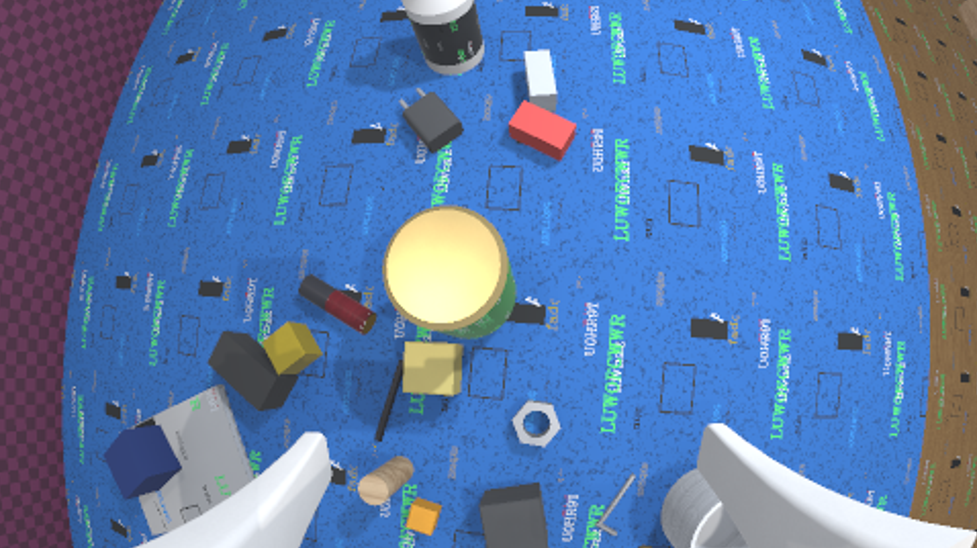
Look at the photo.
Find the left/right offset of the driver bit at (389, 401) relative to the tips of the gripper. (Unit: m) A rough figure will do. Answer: 0.08 meters left.
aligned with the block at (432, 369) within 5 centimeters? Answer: No.
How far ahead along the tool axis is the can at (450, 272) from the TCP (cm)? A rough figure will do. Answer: 15 centimeters.
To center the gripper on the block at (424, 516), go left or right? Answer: Left.
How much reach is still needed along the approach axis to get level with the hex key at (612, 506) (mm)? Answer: 176 millimeters.
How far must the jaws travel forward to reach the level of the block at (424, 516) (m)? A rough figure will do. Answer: 0.17 meters.
